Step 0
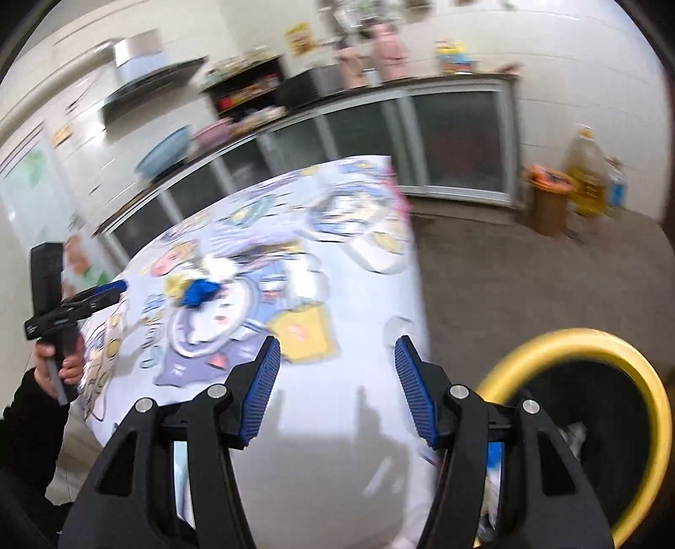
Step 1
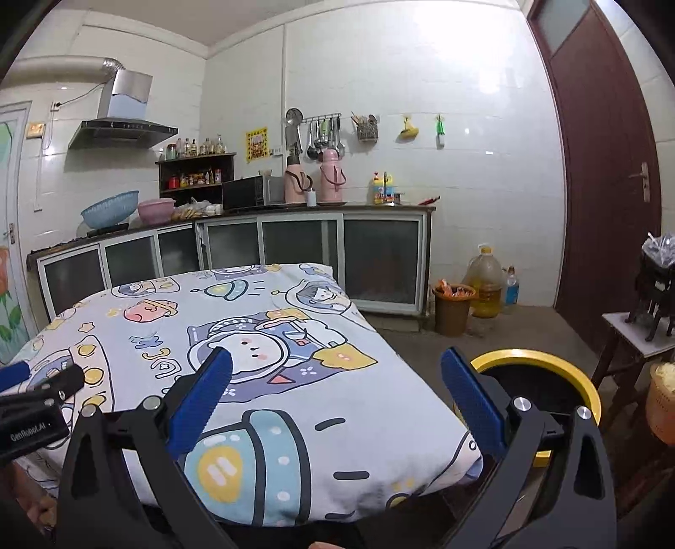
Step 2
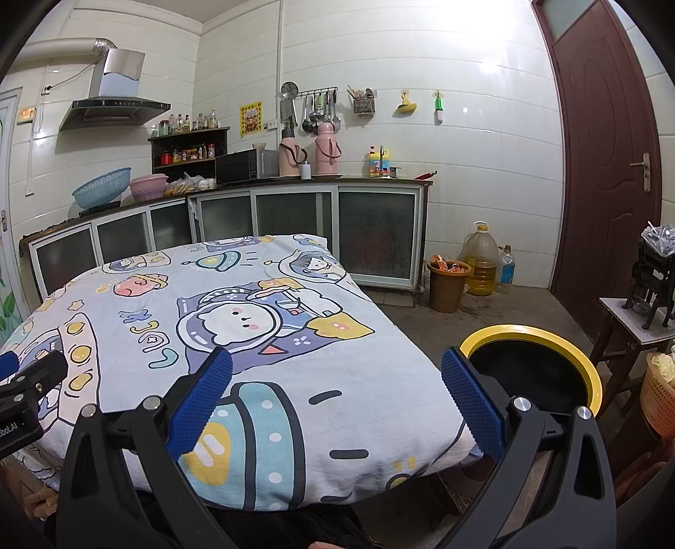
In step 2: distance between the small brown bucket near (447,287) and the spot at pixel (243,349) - 4.3 feet
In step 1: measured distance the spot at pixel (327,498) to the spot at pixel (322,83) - 8.0 feet
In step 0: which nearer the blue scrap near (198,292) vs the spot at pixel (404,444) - The spot at pixel (404,444)
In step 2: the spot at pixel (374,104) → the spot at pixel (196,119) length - 6.0 feet
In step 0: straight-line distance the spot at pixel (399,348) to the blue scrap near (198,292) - 1.1 feet
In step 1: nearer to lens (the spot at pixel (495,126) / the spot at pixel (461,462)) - The spot at pixel (461,462)
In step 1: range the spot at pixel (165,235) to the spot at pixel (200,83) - 6.6 feet
